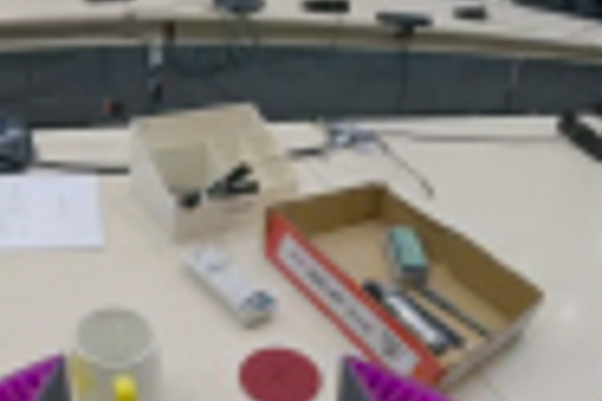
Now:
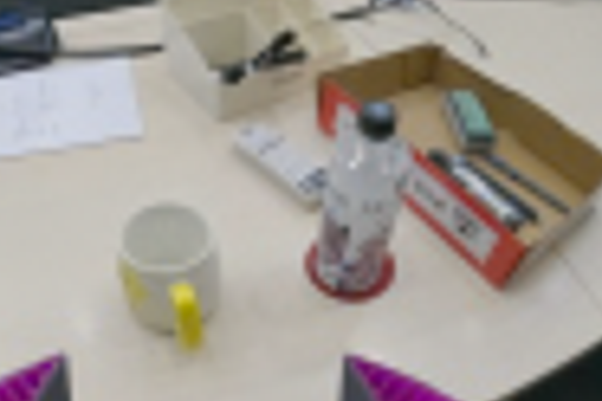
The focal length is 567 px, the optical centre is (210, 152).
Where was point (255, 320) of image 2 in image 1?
out of view
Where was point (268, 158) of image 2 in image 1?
[214, 278]
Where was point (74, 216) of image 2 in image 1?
[33, 311]
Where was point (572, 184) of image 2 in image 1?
[499, 312]
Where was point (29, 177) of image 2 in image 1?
out of view
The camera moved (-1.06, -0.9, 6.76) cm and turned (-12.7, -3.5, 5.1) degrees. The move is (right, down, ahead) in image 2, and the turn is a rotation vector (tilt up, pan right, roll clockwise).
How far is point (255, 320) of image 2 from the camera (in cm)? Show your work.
In image 1: out of view, so can't triangulate
Estimated depth ≈ 50.3 cm
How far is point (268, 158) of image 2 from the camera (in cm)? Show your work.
In image 1: (214, 278)
Lens distortion: small
With the camera's turn undone = (214, 278) rotated by (12.7, 3.5, -5.1) degrees = (254, 148)
Shift in x = 254 − 268 = -14 px
Pixels from centre = 254 − 210 = 44 px
Depth = (focal length × move right − pixels from centre × move ahead) ÷ shift = (567 × (-1.06) − 44 × 6.76) ÷ (-14) = (-601.02 − 297.44) ÷ (-14) = -898.46 ÷ (-14) = 64.2 cm
